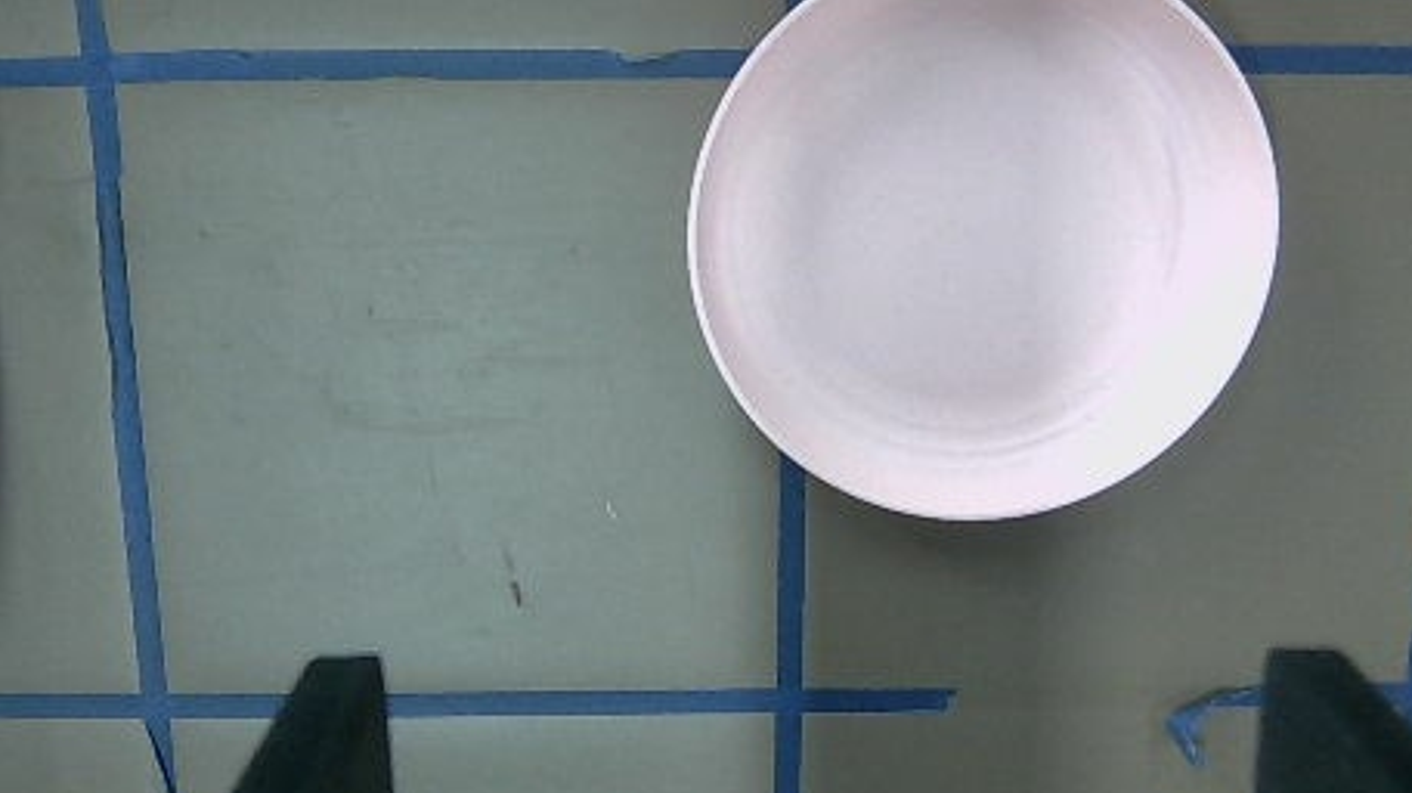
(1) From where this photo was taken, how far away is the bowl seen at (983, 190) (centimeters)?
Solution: About 50.0 centimeters
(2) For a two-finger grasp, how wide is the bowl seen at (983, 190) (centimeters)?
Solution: About 19.5 centimeters
